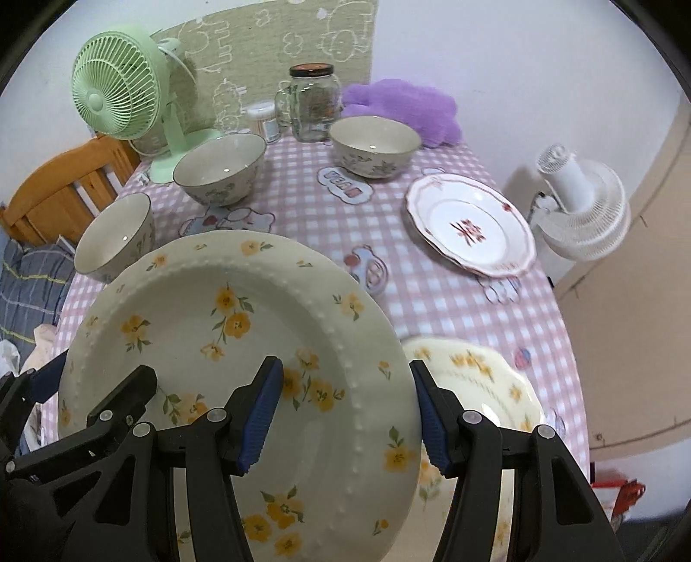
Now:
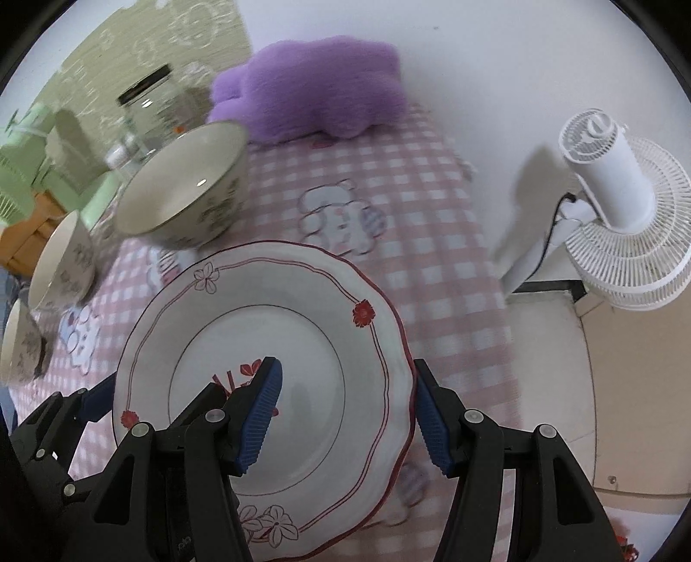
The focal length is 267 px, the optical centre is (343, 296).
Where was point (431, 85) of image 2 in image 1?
[464, 124]
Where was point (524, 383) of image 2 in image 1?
hidden
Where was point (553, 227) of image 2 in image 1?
[531, 213]
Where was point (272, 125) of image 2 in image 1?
hidden
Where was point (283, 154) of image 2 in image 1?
hidden
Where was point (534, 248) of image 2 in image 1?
hidden
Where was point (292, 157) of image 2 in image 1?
hidden
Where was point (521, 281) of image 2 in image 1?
hidden
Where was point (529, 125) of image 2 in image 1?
[516, 152]
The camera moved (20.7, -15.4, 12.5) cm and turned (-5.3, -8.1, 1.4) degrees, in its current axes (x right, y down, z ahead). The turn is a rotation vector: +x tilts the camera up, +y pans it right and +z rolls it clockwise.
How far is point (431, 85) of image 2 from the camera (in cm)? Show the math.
In image 1: (464, 124)
Lens distortion: too large to triangulate
Estimated depth ≈ 26.1 cm
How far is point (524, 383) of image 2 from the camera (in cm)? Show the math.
In image 1: hidden, so can't triangulate
Estimated depth ≈ 76.2 cm
